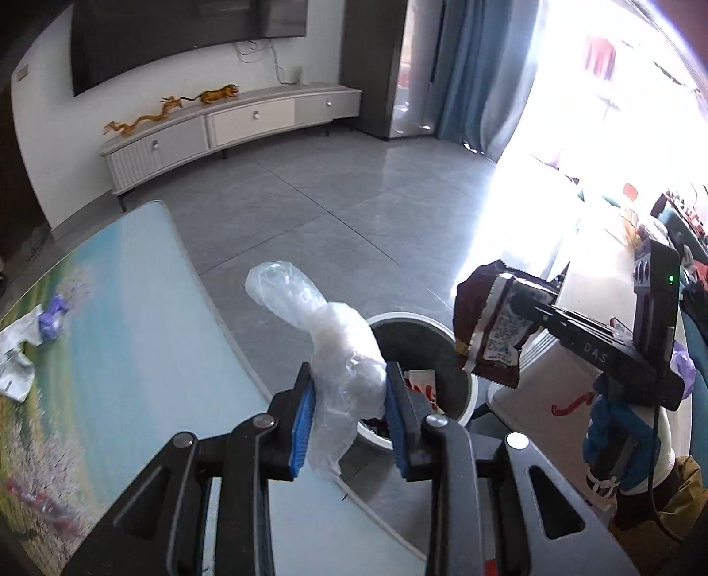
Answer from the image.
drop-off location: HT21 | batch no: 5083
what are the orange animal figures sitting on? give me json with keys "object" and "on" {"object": "orange animal figures", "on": "long low cabinet"}
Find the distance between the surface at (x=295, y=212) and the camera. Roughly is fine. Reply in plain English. The camera sees the surface at (x=295, y=212) at a depth of 1.1 m.
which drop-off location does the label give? the drop-off location is HT21.
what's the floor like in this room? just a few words shiny grey tiles
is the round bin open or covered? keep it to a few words open at the top
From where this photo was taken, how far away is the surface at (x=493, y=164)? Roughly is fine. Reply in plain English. The photo places the surface at (x=493, y=164) at a depth of 1.8 m.
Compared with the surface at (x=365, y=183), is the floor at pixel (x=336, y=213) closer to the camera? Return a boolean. True
